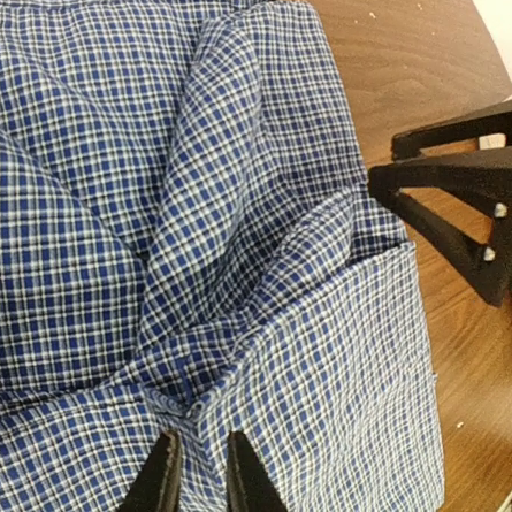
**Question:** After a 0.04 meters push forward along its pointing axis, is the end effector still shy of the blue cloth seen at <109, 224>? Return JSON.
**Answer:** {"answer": true}

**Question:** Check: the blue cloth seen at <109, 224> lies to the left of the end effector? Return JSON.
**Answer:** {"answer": true}

